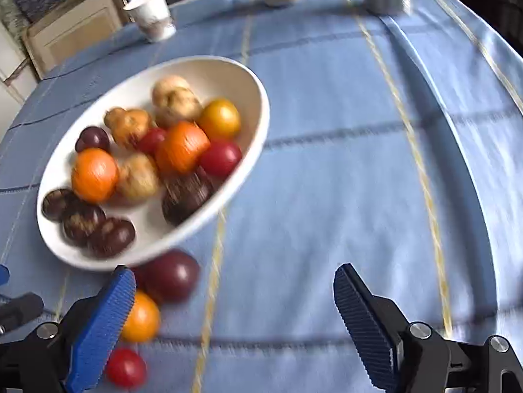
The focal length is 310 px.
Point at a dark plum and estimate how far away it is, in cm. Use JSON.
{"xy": [172, 277], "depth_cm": 19.1}
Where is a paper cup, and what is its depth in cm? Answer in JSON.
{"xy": [150, 16], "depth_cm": 44.5}
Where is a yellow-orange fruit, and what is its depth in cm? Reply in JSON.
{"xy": [140, 317], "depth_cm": 18.3}
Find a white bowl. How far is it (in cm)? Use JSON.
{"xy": [234, 83], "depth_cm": 29.4}
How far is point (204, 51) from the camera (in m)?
0.406
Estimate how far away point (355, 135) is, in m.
0.241
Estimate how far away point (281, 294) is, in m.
0.191
